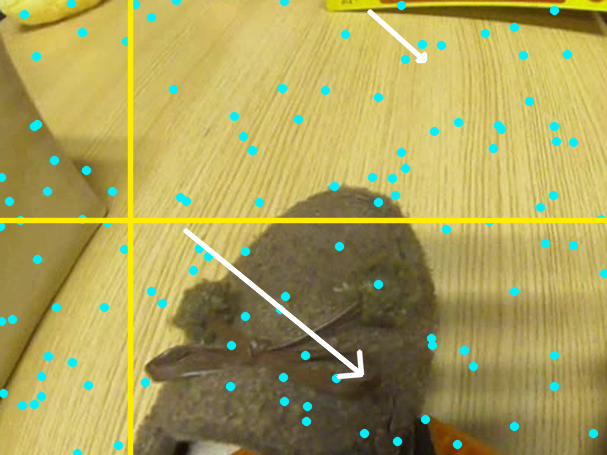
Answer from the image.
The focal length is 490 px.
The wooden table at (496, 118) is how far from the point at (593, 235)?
0.110 metres.
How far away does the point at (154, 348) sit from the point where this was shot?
0.214 metres.
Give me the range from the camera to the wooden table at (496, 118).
0.283 metres.
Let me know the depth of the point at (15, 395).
0.205 metres.
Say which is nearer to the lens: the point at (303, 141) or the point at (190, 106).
The point at (303, 141).
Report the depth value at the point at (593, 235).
0.215 metres.
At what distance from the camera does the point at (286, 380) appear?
0.125 metres.
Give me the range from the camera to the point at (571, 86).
0.295 metres.
